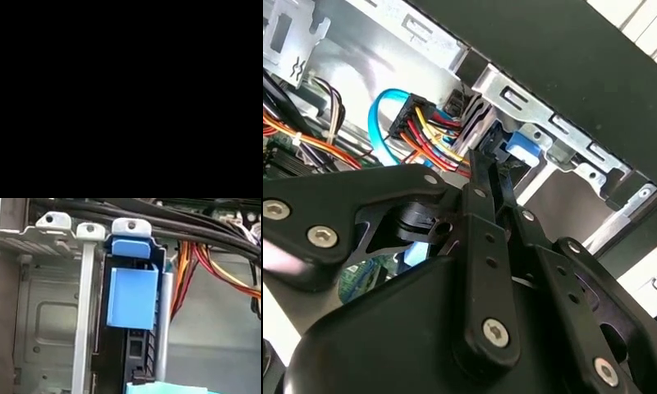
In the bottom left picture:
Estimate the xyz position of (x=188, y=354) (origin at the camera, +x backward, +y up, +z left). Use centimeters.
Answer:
(-33.0, -5.2, -5.1)

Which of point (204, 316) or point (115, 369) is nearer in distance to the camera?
point (115, 369)

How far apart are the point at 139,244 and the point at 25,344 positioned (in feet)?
0.63

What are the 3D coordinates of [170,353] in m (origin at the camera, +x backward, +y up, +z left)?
(-0.328, -0.050, -0.035)

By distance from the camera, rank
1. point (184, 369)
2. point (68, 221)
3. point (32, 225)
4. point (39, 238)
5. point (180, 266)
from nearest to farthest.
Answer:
point (68, 221) → point (39, 238) → point (180, 266) → point (32, 225) → point (184, 369)

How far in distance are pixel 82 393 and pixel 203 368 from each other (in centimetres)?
18.4

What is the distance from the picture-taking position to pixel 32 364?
1.036ft

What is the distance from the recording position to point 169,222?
237 mm

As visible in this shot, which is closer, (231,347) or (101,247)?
(101,247)

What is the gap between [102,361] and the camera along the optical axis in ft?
0.56

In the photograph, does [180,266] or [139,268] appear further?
[180,266]

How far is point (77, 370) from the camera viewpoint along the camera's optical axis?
0.17 metres

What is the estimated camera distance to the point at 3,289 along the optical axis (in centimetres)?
26.2

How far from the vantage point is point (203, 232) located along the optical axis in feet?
0.79

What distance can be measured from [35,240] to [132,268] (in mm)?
57

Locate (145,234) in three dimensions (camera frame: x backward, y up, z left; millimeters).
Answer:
(-164, 27, -7)

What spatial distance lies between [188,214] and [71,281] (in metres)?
0.12

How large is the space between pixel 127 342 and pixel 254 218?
186mm

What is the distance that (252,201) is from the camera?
0.30 m

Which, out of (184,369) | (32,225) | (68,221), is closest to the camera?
(68,221)

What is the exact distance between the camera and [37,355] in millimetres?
316

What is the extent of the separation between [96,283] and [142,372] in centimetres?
4.6

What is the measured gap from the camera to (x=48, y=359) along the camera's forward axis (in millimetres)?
317
